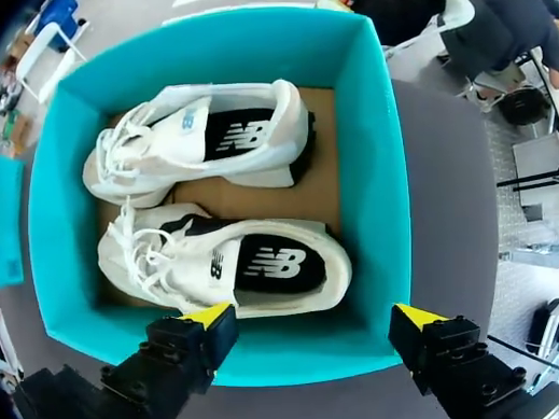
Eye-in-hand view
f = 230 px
Operator: how far is the box wall near (381,175) from the surface at (293,217) in real life
Report lengths in meters. Return JSON.
Robot: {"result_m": 0.127}
Operator: how far away is the box wall near (381,175) from the camera in this shot
Report lengths in meters. Return JSON.
Robot: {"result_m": 0.157}
Operator: what is distance between the surface at (439,210) and the surface at (394,44)
Report lengths in meters. Return JSON.
Robot: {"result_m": 0.763}
